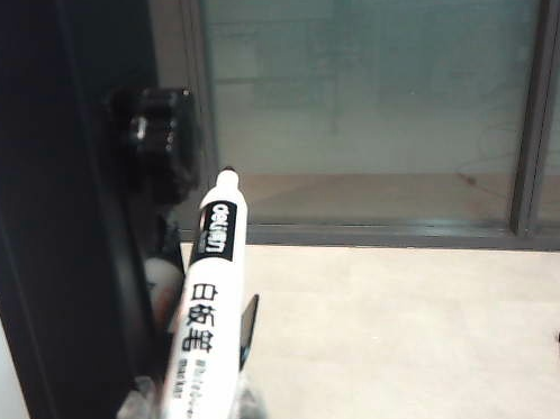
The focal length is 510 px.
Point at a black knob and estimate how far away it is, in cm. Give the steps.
Position in the image: (162, 128)
Edges: (163, 89), (163, 203)
Apparent size = 203 - 89 = 114 px
True size ≈ 2.4 cm
Depth = focal length × true size / apparent size = 510 × 2.4 / 114 = 10.7 cm
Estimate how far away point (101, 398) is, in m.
0.12
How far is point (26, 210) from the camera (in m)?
0.10
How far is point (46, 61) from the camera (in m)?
0.09
